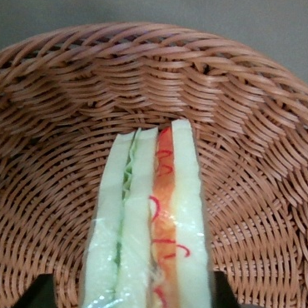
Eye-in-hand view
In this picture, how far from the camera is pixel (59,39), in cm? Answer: 16.1cm
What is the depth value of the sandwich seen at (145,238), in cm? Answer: 13.8cm
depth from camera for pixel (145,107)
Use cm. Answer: 19.8cm
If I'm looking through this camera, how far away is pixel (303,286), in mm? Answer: 204mm
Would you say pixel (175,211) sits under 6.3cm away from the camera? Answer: no
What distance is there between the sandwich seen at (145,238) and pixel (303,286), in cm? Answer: 13.3cm
